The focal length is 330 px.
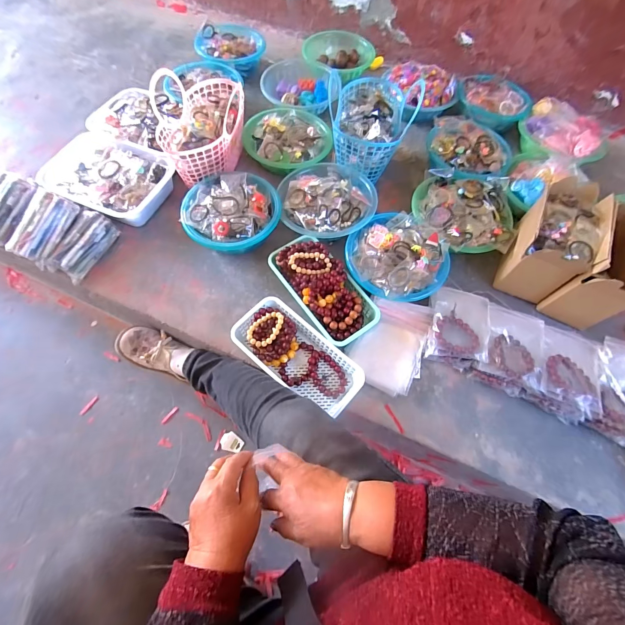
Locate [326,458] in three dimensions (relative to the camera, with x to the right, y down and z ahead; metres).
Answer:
(0.019, 0.201, 0.451)

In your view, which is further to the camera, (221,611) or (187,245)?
(187,245)

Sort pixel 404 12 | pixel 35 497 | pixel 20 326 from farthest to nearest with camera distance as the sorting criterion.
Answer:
pixel 404 12 > pixel 20 326 > pixel 35 497

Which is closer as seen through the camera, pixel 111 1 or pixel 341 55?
pixel 341 55

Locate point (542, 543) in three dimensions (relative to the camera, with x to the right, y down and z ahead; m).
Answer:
(0.199, 0.200, 0.282)

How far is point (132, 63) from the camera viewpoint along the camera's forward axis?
1.088 metres

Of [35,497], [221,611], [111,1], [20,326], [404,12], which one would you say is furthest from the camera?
[111,1]

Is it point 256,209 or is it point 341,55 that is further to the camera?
point 341,55

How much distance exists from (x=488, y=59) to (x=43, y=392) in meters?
1.646

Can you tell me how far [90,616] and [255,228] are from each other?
659 millimetres

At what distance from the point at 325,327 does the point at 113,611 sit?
497 millimetres

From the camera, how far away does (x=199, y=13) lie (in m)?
1.294

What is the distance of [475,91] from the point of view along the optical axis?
993 millimetres

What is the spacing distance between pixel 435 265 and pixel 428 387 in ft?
0.858

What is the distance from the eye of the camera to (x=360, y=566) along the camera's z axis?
1.154 ft

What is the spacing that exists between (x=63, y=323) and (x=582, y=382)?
1.228 m

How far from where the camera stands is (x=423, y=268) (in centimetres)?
69.2

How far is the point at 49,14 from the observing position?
4.063ft

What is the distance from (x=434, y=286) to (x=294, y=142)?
0.528m

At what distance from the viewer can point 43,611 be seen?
307mm

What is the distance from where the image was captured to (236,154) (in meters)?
0.857

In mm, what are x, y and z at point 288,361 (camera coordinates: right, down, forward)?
(-48, 98, 661)

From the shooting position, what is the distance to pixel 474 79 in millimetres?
1025
